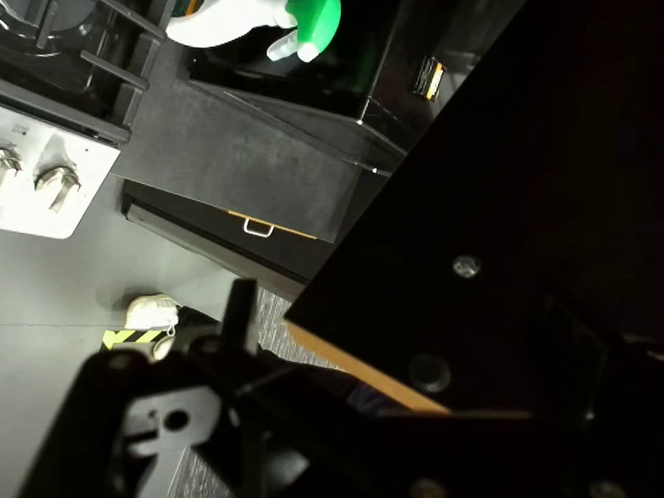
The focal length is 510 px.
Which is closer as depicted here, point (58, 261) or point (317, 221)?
point (317, 221)

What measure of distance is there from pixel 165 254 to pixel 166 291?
0.578ft

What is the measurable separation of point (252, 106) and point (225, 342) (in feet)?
2.34

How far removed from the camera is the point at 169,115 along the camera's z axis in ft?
2.47

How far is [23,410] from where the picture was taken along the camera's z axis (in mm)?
1773

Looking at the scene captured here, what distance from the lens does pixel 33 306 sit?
5.453 feet

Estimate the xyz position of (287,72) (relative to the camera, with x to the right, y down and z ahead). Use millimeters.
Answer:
(-56, -221, 632)

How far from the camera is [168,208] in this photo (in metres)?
1.69

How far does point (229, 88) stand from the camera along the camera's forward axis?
0.69 metres

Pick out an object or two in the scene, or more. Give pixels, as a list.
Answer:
- large dark panel (463, 214)

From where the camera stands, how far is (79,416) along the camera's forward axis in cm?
8.9

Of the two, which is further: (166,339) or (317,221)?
(166,339)

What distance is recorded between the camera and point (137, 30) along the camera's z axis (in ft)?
1.92

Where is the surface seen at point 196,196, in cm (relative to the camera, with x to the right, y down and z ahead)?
(-23.5, -9.2, 86.8)

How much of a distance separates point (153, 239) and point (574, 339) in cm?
200.5

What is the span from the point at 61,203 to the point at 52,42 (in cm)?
17.2

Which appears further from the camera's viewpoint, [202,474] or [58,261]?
[202,474]

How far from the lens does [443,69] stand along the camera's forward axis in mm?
727
